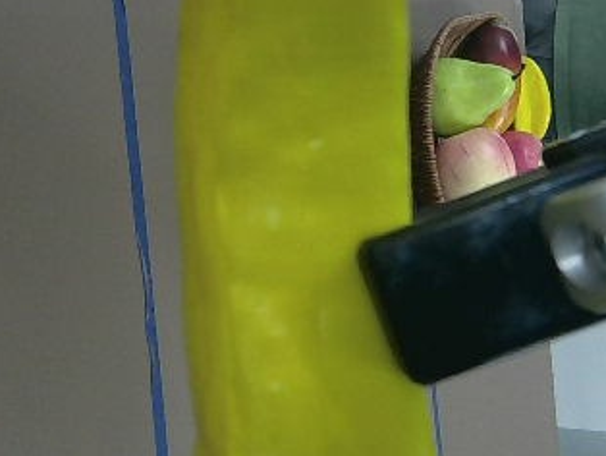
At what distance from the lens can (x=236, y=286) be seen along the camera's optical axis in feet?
0.425

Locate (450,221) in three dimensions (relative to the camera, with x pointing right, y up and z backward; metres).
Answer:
(0.021, 0.001, -0.127)

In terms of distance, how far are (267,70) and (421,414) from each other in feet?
0.180

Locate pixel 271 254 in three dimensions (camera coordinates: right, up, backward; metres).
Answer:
(-0.005, -0.004, -0.130)

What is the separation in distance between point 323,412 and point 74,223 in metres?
0.364

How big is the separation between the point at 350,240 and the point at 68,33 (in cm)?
37.5

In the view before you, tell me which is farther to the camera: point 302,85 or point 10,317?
point 10,317

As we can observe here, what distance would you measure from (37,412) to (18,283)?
6.6 cm

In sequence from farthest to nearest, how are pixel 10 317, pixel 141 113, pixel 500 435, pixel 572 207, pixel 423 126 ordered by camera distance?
pixel 500 435, pixel 423 126, pixel 141 113, pixel 10 317, pixel 572 207

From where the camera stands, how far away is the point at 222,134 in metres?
0.128

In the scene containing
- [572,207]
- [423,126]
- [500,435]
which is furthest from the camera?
[500,435]

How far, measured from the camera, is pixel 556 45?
1.271m

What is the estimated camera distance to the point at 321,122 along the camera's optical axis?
0.423 feet

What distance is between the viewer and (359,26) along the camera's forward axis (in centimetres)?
12.6

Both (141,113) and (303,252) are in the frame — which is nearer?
(303,252)

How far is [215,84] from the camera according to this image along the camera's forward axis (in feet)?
0.417

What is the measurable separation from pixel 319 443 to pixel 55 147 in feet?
1.184

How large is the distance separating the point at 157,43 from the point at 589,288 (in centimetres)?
44.6

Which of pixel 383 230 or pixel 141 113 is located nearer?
pixel 383 230

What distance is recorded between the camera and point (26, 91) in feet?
1.451

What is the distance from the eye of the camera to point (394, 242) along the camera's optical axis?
0.425 feet

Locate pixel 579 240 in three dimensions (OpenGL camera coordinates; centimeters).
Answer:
(3.6, -0.2, -12.0)

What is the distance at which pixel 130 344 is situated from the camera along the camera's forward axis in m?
0.509
